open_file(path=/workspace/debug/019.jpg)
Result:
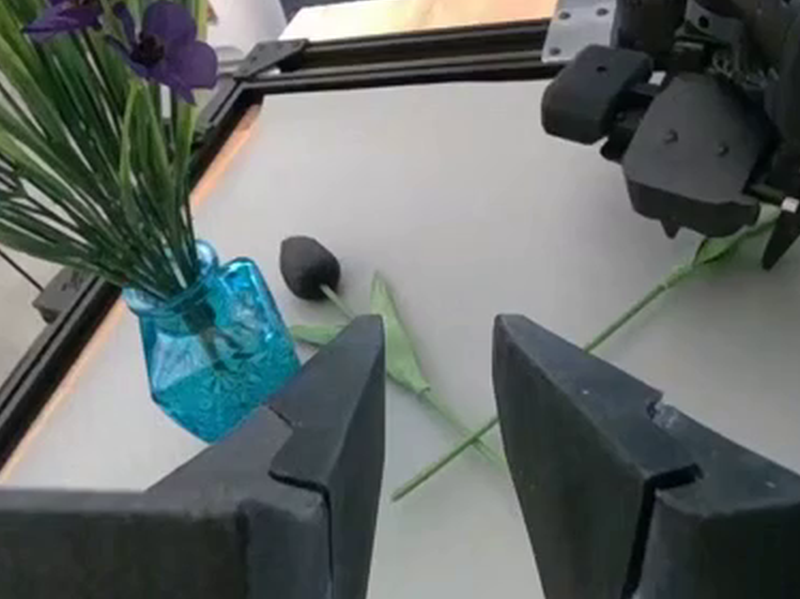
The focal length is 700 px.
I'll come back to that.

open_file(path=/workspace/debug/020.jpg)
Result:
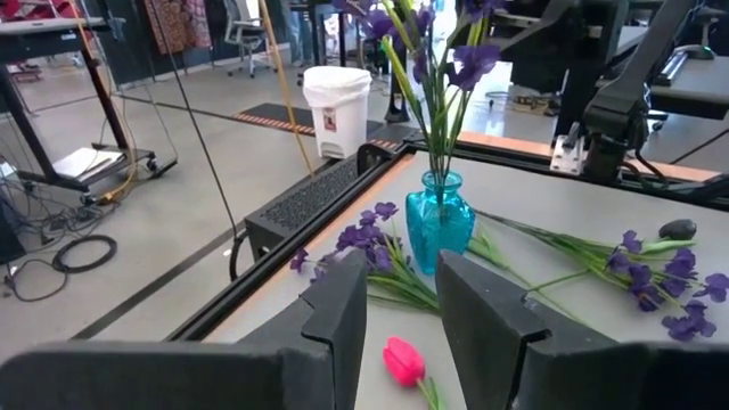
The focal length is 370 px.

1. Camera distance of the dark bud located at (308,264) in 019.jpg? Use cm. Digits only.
43.9
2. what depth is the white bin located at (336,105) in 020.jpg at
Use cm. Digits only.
244.8
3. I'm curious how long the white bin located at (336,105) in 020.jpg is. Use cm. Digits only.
64.5
